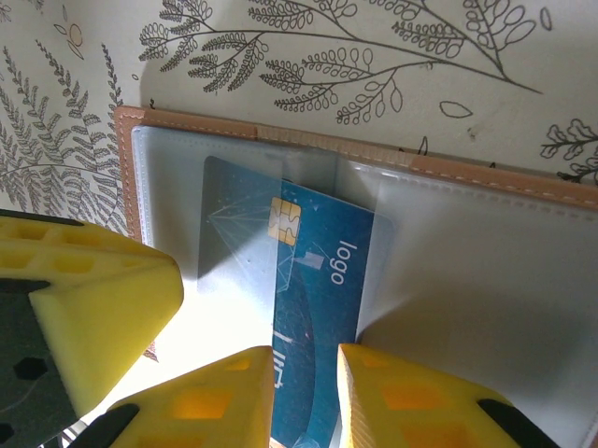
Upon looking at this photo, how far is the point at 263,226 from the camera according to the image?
10.1cm

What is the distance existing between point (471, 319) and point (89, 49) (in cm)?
15.0

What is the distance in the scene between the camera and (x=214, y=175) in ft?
0.355

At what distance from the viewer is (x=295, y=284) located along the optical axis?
9.9 cm

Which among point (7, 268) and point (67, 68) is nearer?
point (7, 268)

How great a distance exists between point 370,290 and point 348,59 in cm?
5.5

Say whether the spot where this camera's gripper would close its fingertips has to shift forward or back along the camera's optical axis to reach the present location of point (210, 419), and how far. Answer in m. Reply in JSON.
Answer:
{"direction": "back", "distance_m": 0.034}

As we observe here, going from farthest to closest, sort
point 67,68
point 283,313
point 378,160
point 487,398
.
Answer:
point 67,68, point 283,313, point 378,160, point 487,398

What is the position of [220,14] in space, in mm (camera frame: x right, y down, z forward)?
(-22, -56, 97)

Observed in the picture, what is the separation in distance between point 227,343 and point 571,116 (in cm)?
11.5

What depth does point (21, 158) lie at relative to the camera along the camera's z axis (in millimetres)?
180

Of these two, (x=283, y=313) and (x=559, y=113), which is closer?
(x=559, y=113)

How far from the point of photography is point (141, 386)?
18.7cm

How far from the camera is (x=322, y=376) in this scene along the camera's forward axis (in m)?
0.103

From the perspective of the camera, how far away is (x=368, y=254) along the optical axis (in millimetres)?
88

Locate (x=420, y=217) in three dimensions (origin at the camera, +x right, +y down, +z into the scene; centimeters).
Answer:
(2.6, -0.1, 8.2)

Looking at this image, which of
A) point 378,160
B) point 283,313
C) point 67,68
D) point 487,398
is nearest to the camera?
point 487,398

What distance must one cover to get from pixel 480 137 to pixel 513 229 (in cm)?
2.0

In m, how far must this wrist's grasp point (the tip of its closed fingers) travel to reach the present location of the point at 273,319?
0.019

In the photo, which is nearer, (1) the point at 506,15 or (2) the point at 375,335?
(1) the point at 506,15

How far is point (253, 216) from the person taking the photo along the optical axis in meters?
0.102

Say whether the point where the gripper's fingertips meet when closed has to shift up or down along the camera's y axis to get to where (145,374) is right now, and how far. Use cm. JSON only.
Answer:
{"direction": "down", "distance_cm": 3.9}

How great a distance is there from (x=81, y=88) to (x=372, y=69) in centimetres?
11.7

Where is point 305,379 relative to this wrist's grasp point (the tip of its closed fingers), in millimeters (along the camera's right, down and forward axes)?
(0, 10, 13)

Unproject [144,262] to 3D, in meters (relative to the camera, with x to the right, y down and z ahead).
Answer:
(-0.044, 0.011, 0.102)

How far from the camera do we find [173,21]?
0.347 feet

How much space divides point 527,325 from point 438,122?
0.048 metres
